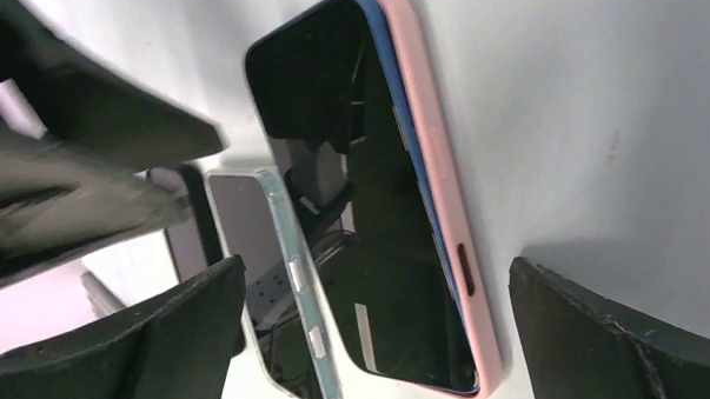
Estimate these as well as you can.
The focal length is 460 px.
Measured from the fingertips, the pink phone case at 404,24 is 7.6 cm away.
